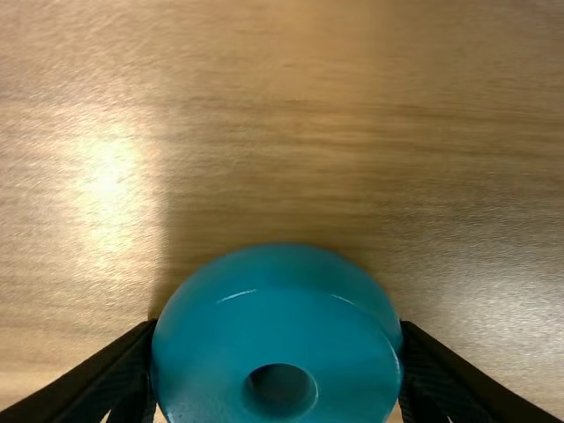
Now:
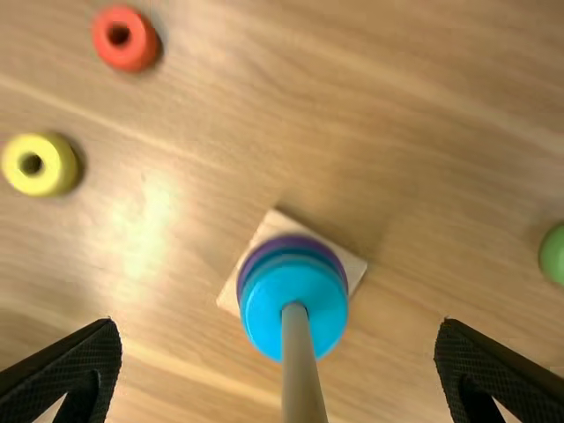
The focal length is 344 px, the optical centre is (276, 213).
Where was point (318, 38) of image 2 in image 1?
out of view
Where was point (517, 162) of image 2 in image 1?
out of view
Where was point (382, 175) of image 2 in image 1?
out of view
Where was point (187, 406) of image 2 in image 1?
out of view
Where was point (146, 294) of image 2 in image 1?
out of view
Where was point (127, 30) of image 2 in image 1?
out of view
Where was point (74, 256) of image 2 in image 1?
out of view
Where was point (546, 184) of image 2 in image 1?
out of view
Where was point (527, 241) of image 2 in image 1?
out of view
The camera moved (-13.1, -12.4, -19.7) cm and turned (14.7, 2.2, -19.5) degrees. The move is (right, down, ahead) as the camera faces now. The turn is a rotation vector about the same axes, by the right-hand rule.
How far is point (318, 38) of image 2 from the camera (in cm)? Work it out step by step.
In image 1: out of view, so can't triangulate
Estimated depth ≈ 25.4 cm
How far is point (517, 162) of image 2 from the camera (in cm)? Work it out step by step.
In image 1: out of view, so can't triangulate
Estimated depth ≈ 26.3 cm
